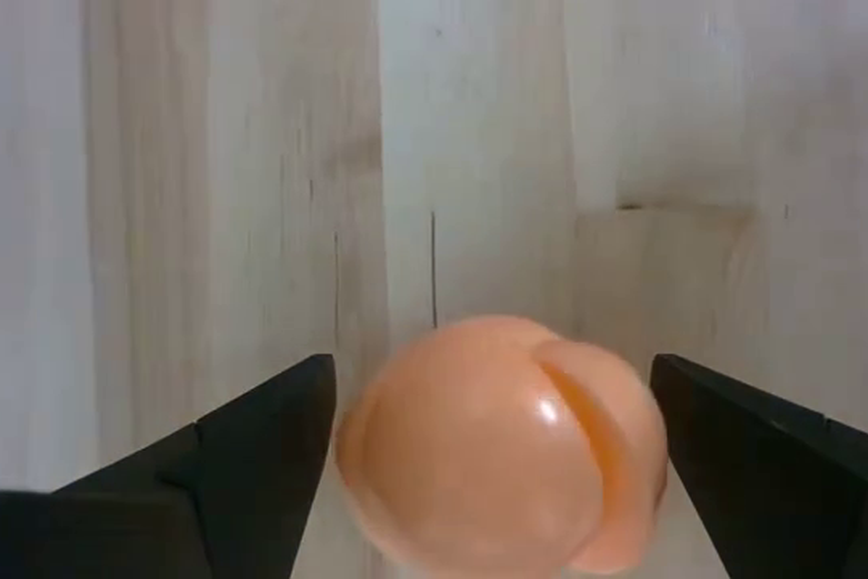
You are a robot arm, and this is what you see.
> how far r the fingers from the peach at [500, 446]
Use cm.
3 centimeters
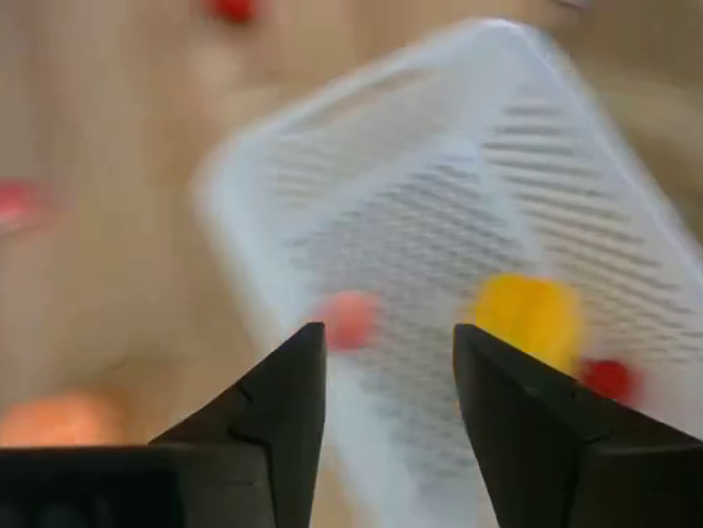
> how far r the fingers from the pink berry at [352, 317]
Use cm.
14 centimeters
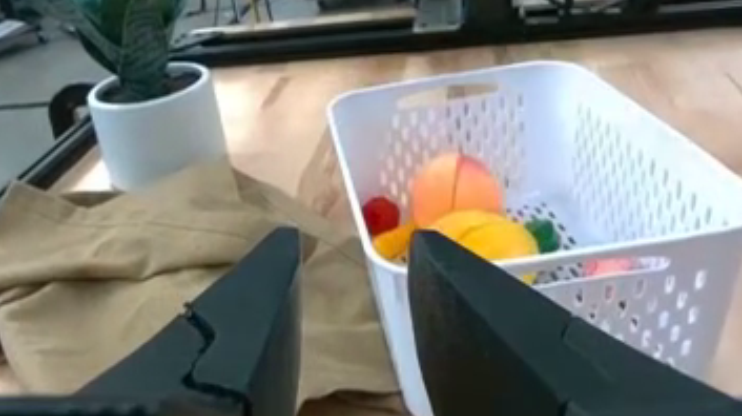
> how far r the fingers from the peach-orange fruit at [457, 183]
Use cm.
27 centimeters
